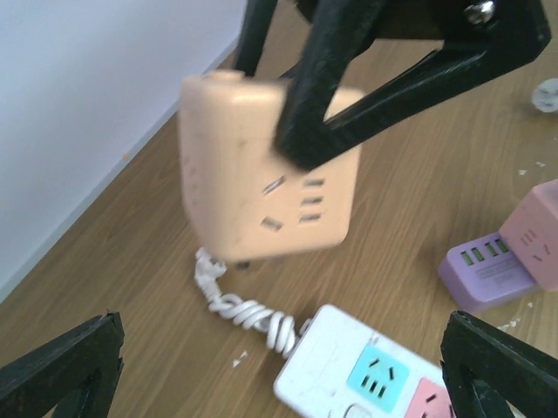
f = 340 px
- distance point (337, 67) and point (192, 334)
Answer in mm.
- 279 millimeters.
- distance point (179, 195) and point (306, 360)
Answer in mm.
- 240 millimeters.
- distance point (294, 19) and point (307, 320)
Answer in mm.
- 509 millimeters.
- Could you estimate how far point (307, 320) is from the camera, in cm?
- 29.2 centimeters.
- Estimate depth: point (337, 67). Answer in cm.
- 9.1 centimeters.
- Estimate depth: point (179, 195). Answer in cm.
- 40.1 centimeters.
